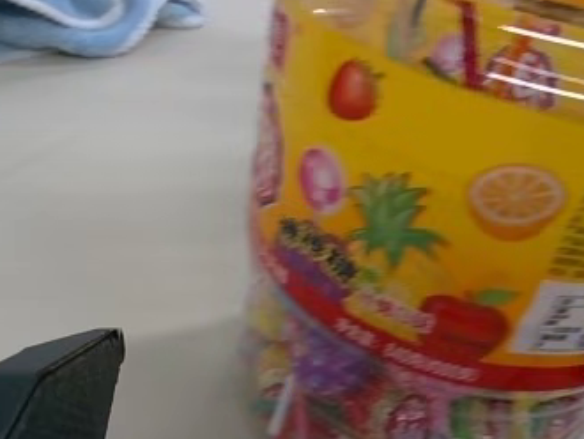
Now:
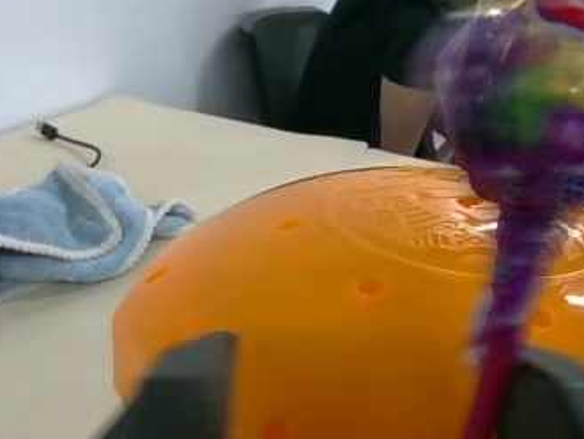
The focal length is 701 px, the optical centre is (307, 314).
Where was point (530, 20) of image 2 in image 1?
out of view
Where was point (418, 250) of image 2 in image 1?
out of view
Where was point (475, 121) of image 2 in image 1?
moved
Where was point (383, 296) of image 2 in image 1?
out of view
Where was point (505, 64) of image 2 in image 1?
out of view
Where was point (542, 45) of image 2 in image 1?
out of view
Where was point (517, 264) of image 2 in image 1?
moved
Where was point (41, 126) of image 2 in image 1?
out of view
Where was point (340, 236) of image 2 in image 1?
out of view
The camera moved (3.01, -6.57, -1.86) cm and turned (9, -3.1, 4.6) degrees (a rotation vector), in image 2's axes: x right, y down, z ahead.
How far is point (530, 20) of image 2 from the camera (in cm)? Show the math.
Same point in image 1: out of view, so can't triangulate
Estimated depth ~ 8.9 cm
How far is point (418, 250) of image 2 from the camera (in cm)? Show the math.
Same point in image 1: out of view, so can't triangulate
Estimated depth ~ 15.8 cm
